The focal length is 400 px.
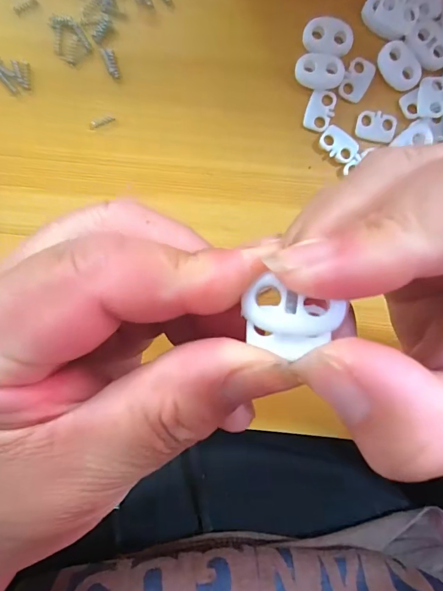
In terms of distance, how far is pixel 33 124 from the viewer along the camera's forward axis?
0.198 m

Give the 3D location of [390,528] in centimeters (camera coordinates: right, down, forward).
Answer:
(8.8, 12.1, 21.1)

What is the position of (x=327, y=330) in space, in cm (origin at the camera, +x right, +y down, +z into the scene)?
(2.3, 0.8, 8.6)

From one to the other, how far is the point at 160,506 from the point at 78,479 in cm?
13.2

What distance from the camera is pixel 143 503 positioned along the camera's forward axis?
210mm

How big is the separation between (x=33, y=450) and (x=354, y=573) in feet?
0.515

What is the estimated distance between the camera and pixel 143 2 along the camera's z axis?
0.187 metres

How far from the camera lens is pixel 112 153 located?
0.199m

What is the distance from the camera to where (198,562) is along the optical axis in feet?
0.562

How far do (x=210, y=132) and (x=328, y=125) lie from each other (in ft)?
0.186

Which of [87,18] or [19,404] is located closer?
[19,404]

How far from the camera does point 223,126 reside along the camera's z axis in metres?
0.197

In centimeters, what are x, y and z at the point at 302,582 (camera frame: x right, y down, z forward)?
(3.4, 12.0, 16.9)

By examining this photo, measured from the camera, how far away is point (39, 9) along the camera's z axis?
18.9 centimetres

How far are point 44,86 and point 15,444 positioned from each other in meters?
0.175

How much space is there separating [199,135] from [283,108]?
4.2 cm

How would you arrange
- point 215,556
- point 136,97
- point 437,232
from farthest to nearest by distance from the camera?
point 136,97
point 215,556
point 437,232

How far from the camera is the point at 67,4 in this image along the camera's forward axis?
188mm

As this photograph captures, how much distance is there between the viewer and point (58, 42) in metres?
0.191

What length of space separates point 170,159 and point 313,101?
73mm

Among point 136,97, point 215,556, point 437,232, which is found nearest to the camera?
point 437,232

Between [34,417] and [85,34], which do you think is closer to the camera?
[34,417]

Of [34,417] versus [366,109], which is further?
[366,109]
